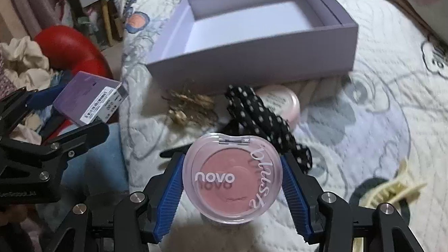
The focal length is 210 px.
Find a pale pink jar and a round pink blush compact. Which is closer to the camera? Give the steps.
Pale pink jar: pixel (280, 103), depth ≈ 18.9 cm
Round pink blush compact: pixel (233, 185), depth ≈ 10.0 cm
Comparison: 10.0 < 18.9
Answer: round pink blush compact
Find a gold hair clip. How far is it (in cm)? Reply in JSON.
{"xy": [187, 108], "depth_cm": 20.7}
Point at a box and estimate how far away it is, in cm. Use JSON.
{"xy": [254, 30], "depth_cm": 29.5}
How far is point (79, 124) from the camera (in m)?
0.127
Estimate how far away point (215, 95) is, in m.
0.231
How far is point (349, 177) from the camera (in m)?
0.150
